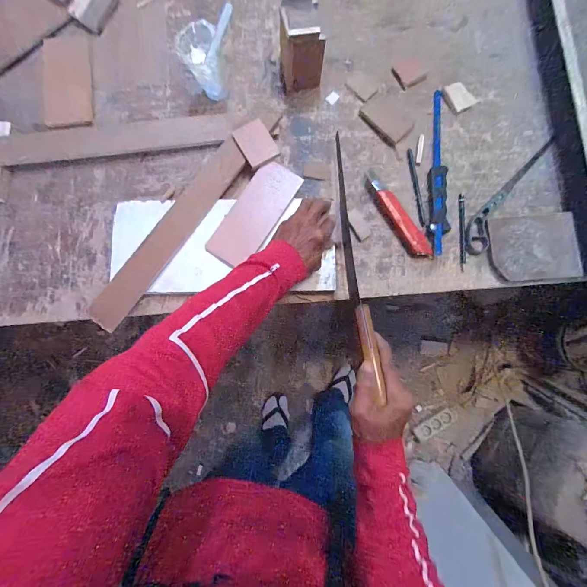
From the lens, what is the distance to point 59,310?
50.6cm

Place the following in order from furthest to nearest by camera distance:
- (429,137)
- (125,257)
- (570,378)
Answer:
1. (570,378)
2. (429,137)
3. (125,257)

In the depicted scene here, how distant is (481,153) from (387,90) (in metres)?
0.204

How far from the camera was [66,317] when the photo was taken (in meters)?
0.502

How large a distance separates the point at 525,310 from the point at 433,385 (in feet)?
1.470

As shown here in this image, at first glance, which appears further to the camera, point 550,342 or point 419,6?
point 550,342

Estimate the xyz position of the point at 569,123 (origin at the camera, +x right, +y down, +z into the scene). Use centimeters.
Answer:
(46.9, -28.8, 51.0)

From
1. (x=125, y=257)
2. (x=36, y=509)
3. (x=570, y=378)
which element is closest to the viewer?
(x=36, y=509)

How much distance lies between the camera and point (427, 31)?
572mm

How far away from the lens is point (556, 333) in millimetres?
1093

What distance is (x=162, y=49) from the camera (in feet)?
1.864

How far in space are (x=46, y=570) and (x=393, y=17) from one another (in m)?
0.865

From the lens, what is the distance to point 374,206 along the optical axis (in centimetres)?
52.4

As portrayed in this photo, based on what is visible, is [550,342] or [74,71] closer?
[74,71]

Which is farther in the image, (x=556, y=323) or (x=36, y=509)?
(x=556, y=323)

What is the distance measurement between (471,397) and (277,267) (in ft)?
3.799

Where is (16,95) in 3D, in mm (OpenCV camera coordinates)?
(-505, -361, 549)

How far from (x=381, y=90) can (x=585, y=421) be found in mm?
1202

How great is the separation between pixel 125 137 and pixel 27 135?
0.573ft

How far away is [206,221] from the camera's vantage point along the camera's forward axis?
0.498 metres

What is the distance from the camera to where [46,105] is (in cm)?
55.6

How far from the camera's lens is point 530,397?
112.0 cm

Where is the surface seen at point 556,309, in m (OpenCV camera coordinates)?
(0.956, 0.057, 1.093)
